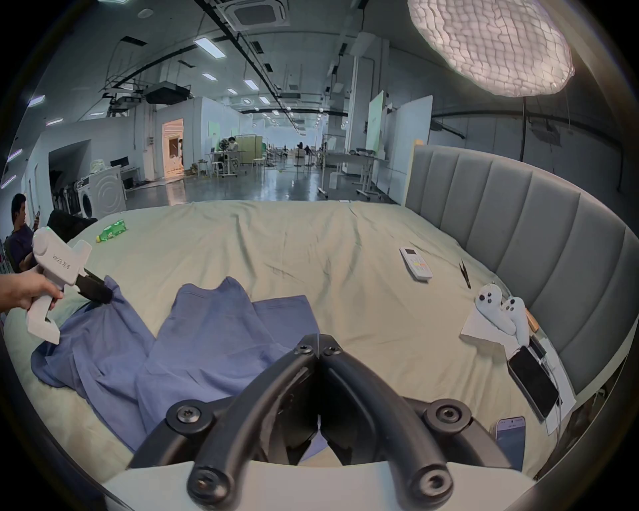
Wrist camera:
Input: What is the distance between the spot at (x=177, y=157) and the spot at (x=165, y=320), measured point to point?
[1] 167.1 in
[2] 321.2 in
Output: [2]
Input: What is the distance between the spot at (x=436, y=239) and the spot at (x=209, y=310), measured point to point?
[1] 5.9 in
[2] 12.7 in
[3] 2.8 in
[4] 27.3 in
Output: [4]
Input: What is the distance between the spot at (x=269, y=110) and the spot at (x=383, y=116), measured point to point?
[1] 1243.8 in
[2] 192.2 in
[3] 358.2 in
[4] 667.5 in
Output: [2]
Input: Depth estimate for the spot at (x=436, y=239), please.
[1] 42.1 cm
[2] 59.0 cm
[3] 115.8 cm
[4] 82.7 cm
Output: [2]
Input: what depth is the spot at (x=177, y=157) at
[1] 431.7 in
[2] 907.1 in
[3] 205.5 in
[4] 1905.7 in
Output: [3]
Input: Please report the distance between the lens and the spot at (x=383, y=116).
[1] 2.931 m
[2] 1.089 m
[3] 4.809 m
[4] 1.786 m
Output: [1]
